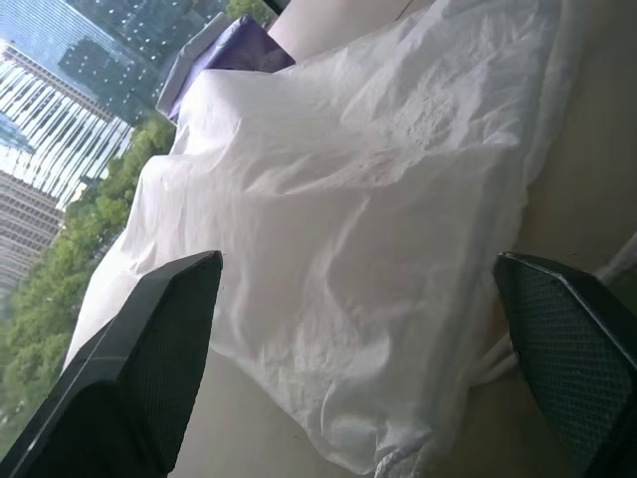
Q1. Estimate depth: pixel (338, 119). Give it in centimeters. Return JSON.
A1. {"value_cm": 18.0}

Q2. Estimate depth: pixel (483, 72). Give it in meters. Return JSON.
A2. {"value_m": 0.144}

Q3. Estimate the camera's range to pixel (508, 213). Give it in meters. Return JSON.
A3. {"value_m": 0.104}

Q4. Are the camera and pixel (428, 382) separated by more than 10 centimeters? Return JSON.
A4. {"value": false}

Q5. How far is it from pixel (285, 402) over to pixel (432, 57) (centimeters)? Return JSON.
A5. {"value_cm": 15.1}

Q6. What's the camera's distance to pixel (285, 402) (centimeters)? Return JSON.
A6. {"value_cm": 11.8}

